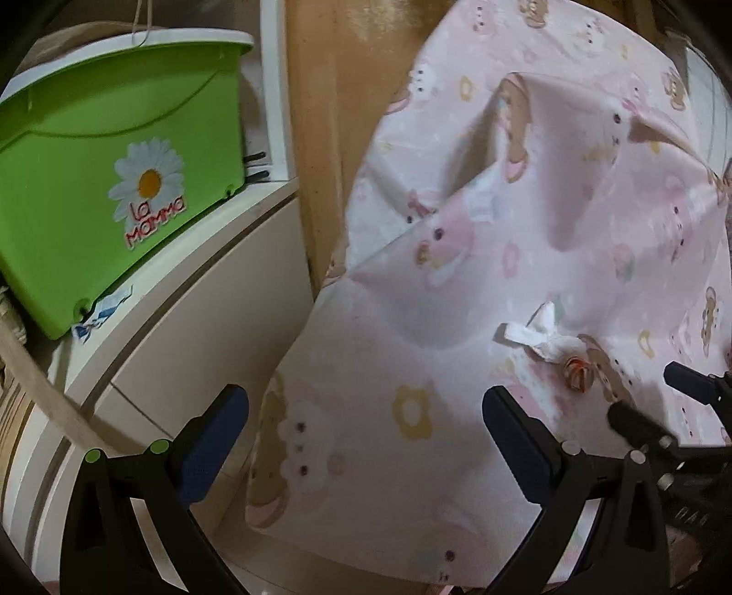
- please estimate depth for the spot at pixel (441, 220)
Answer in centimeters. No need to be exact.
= 15
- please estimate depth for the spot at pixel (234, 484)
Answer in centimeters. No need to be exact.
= 42
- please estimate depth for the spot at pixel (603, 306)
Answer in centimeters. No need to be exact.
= 18
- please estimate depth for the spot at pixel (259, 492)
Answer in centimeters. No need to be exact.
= 12
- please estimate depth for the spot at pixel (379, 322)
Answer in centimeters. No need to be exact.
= 17
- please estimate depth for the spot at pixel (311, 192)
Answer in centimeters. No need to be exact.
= 63
